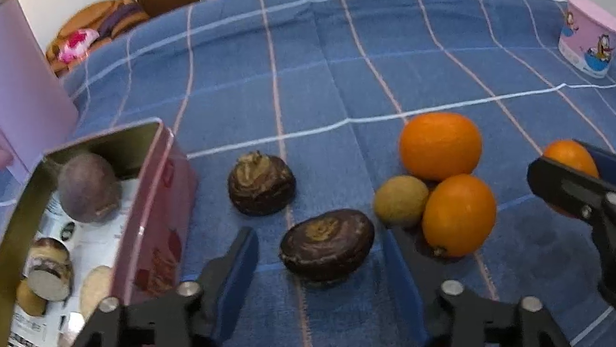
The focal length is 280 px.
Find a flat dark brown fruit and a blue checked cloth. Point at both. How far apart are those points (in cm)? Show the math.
Flat dark brown fruit: at (327, 245), depth ≈ 11.1 cm
Blue checked cloth: at (310, 76), depth ≈ 24.5 cm
Difference in the image plane ≈ 11.0 cm
Depth difference = 24.5 - 11.1 = 13.4 cm
Distance = √(difference in the image plane² + depth difference²) = √(11.0² + 13.4²) = 17.3 cm
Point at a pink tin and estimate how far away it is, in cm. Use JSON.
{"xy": [168, 214], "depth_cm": 13.2}
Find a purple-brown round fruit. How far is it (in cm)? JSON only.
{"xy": [88, 187], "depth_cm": 13.6}
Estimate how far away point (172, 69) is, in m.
0.28
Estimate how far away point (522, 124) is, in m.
0.18
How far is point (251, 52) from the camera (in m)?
0.27
